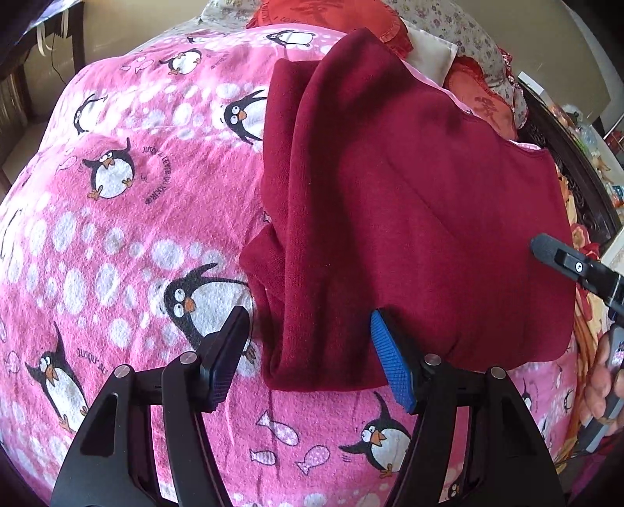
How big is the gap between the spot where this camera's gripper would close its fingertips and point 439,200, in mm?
113

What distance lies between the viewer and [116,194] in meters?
0.108

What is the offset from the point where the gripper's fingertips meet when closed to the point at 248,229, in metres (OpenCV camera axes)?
(-0.035, -0.050, 0.008)

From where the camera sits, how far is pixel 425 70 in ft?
1.561

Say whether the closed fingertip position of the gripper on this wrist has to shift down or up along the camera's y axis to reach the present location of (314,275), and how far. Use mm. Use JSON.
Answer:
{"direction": "up", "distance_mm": 26}

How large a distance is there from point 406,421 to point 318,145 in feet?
0.575

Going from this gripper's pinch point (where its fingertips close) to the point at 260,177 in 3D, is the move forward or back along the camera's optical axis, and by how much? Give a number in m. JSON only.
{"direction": "forward", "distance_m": 0.022}

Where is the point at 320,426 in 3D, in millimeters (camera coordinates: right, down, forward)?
(6, 94, 107)

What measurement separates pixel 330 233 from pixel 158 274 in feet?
0.306

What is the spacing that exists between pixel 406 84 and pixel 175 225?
0.204m

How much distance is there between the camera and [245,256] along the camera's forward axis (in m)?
0.128

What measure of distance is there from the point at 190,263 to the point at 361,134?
0.422 ft

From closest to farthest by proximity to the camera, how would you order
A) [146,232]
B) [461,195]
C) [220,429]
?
[220,429], [146,232], [461,195]

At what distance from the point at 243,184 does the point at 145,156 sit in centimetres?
7.5

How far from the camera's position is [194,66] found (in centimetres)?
14.5

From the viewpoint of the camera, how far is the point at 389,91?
0.147 metres

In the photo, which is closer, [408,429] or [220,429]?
[220,429]

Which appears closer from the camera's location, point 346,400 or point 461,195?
point 346,400

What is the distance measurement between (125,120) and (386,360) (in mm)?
239

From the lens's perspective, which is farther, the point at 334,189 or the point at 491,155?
the point at 491,155

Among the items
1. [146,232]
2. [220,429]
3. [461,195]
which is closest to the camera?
[220,429]

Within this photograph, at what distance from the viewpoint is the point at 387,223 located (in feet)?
0.406

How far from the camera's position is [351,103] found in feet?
0.443

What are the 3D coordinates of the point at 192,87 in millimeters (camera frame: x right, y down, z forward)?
(-95, -137, 144)

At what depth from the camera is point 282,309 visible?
122 mm

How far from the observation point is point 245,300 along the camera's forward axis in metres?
0.125

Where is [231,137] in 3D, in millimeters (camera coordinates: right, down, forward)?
(-56, -84, 152)
